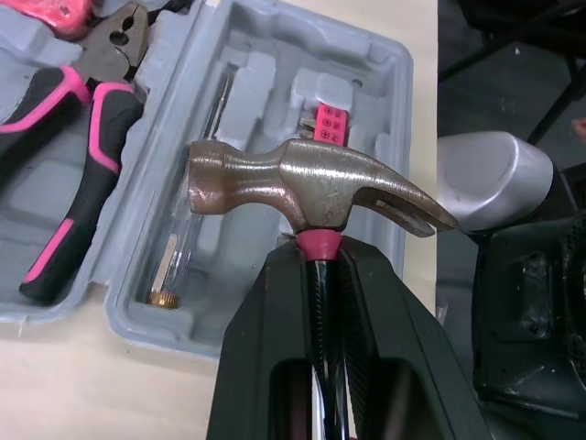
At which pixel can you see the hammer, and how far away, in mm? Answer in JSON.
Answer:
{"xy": [311, 183], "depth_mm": 94}

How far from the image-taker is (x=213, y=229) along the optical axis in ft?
0.53

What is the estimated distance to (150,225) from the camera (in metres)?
0.15

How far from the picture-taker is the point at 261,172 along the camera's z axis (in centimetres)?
9.5

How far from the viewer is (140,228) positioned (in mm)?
146

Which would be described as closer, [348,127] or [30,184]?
[30,184]

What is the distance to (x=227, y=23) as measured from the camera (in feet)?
0.65

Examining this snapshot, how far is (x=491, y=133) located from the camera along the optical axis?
1.036ft

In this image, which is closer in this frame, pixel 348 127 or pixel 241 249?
pixel 241 249

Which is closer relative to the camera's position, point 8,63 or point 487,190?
point 8,63

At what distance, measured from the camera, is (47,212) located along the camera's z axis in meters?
0.15

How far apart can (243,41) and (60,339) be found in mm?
177

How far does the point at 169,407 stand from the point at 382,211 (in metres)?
0.12

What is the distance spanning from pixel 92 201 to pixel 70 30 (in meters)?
0.10

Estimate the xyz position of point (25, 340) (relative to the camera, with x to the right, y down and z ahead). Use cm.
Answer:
(-10.7, 4.6, 14.0)

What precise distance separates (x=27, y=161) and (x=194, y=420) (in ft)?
0.43

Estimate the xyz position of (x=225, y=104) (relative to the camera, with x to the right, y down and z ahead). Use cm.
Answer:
(-3.6, -6.2, 18.3)

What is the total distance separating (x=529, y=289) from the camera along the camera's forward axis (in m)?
0.23
